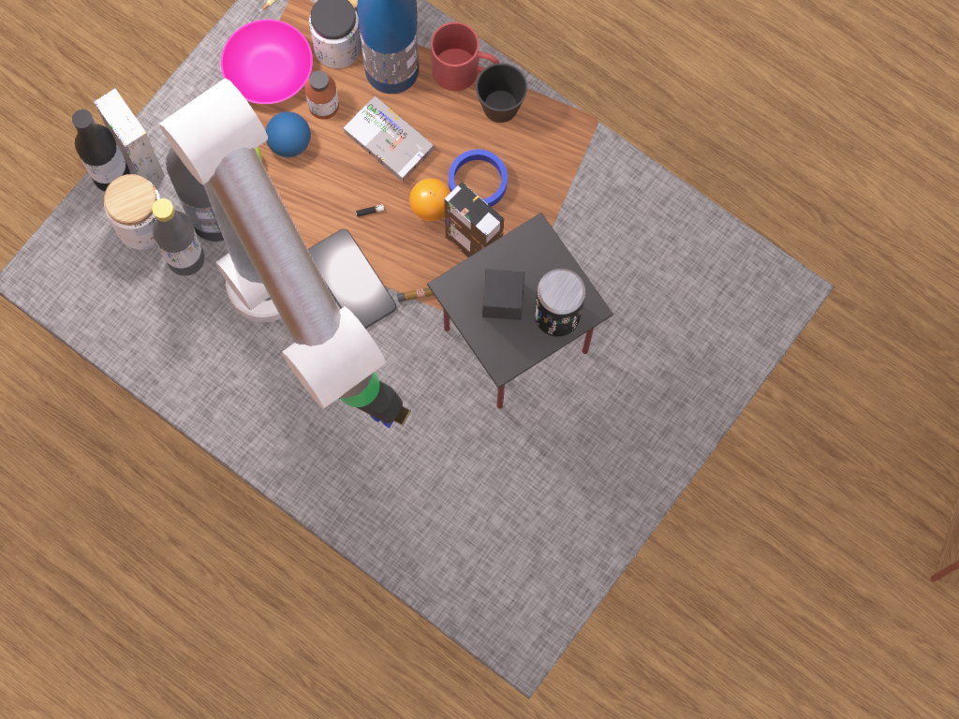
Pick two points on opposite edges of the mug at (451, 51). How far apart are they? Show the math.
Actual span ≈ 9.9 cm
Endpoints: (435, 31), (474, 80)
Span in the image = √((474 - 435)² + (80 - 31)²) = 63 px
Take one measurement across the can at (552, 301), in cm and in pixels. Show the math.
Actual span ≈ 6.2 cm
Endpoints: (537, 299), (581, 305)
Span in the image = √((581 - 537)² + (305 - 299)²) = 44 px
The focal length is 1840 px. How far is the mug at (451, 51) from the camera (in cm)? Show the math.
Depth = focal length × actual span / span in the image = 1840 × 9.9 / 63 = 289.1 cm
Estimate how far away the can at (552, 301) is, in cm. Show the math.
Depth = focal length × actual span / span in the image = 1840 × 6.2 / 44 = 259.3 cm
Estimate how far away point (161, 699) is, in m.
3.337
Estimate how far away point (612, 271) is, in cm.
290.4
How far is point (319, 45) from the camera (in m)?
2.916
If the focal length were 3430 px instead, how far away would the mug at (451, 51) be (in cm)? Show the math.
Depth = focal length × actual span / span in the image = 3430 × 9.9 / 63 = 539.0 cm
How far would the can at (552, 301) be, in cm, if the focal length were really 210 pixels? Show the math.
Depth = focal length × actual span / span in the image = 210 × 6.2 / 44 = 29.6 cm
